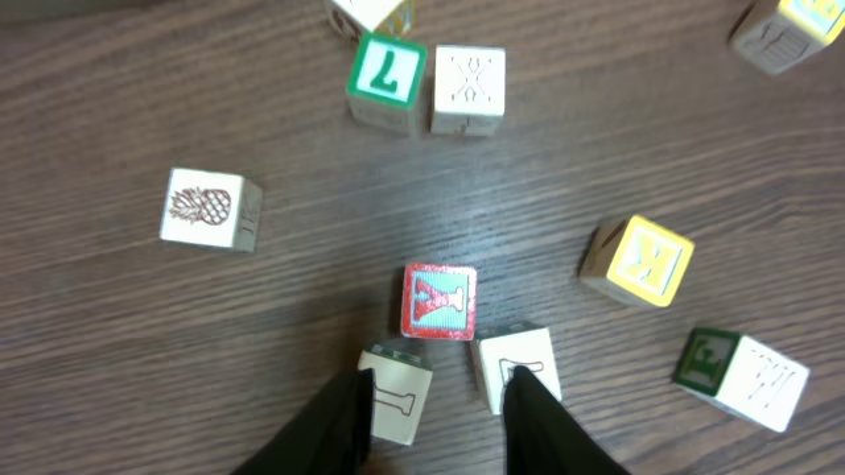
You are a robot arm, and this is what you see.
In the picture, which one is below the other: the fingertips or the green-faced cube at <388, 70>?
In the picture, the fingertips are below the green-faced cube at <388, 70>.
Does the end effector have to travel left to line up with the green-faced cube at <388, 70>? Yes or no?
Yes
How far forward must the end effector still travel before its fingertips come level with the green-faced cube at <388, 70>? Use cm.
Around 12.5 centimetres to go.
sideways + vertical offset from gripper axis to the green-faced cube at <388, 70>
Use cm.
Move the gripper 1.5 centimetres left and 5.6 centimetres up.
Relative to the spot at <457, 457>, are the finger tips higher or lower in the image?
The finger tips are higher in the image.
